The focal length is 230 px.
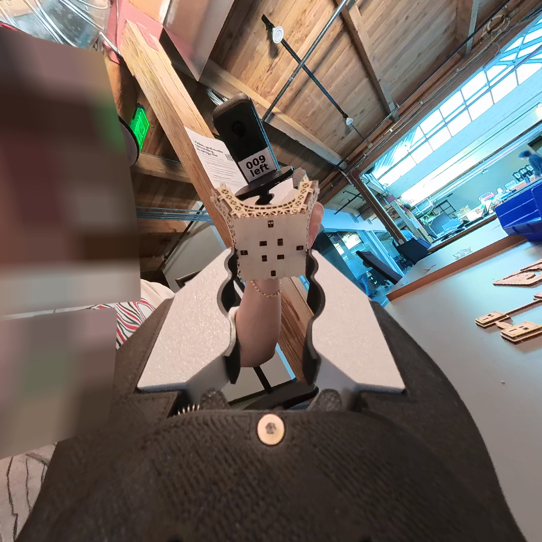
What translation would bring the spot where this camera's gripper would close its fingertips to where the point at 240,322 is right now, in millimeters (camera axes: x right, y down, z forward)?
(-50, 98, 219)

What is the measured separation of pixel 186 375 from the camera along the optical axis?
0.211 ft

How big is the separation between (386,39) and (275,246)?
428.3 centimetres

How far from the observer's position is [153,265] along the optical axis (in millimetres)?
4560

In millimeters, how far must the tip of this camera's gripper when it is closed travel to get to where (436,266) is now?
834

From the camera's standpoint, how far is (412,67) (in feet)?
11.557

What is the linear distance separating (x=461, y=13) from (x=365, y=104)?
1389 mm

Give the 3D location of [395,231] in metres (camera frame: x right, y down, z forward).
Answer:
(2.563, -0.825, 4.698)

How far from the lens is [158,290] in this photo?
1.381 ft

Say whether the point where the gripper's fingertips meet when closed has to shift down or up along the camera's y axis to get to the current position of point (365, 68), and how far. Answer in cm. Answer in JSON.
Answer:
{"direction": "up", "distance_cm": 278.3}

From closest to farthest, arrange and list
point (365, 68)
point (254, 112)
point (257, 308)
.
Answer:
1. point (254, 112)
2. point (257, 308)
3. point (365, 68)

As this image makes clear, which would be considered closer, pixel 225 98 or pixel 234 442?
pixel 234 442

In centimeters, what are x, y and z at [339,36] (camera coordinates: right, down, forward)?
(77.9, -266.7, 258.6)

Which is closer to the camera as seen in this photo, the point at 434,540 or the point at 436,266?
the point at 434,540

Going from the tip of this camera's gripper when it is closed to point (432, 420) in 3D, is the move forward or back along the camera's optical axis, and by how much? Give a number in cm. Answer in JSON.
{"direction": "back", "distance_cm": 9.8}

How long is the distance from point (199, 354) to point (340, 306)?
0.054m

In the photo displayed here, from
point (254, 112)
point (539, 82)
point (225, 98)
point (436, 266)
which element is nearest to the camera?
point (254, 112)

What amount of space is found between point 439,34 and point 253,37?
9.741 feet

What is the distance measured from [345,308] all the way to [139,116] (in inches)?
97.39

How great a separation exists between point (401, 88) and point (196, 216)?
3991mm

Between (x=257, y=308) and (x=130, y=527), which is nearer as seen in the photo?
(x=130, y=527)

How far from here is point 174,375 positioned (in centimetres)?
6.4

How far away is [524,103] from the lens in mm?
4093

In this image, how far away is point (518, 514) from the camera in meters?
0.094

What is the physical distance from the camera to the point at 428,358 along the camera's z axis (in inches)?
2.73

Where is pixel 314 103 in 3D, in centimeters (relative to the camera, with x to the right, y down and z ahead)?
(61.9, -237.9, 322.9)

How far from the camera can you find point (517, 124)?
4.235 metres
